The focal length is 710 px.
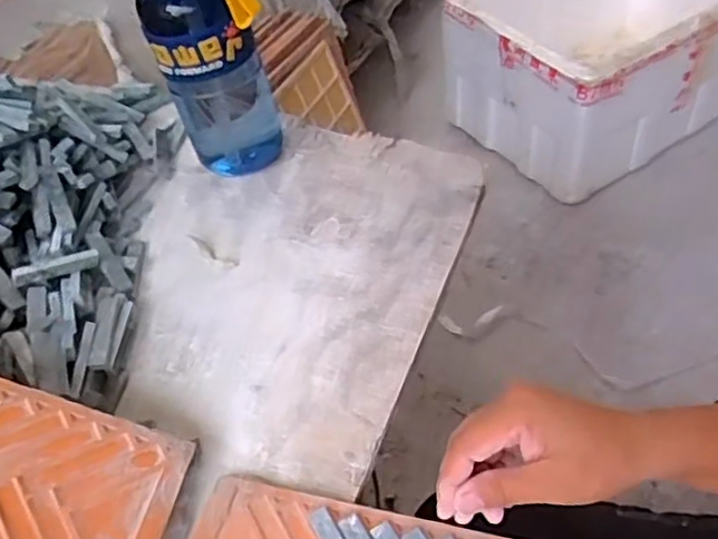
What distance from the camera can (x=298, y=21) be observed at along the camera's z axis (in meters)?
1.096

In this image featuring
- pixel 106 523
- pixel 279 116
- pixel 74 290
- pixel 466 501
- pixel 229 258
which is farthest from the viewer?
pixel 279 116

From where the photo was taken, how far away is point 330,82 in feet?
3.658

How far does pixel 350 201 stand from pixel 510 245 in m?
0.610

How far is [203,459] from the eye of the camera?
0.485 meters

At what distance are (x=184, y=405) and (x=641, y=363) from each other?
720 mm

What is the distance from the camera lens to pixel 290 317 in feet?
1.854

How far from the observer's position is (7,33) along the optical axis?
96.1cm

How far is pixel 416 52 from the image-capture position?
163.1 centimetres

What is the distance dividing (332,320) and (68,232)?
0.217m

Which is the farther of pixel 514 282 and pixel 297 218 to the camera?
pixel 514 282

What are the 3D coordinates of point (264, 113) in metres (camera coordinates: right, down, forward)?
(-0.088, -0.149, 0.690)

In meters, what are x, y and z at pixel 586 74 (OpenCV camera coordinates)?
(0.355, -0.303, 1.083)

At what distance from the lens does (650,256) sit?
3.675 ft

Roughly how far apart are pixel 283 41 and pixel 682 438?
0.842 metres

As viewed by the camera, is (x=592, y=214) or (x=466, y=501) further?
(x=592, y=214)

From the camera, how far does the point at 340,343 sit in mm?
537

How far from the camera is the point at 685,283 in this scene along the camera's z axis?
1.079 m

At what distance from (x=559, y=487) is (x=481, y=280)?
0.778 m

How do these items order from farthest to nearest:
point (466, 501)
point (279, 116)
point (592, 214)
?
point (592, 214) → point (279, 116) → point (466, 501)

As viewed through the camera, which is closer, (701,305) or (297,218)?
(297,218)

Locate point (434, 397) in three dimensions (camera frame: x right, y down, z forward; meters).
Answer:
(0.109, 0.183, 1.001)

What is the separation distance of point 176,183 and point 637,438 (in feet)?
1.563
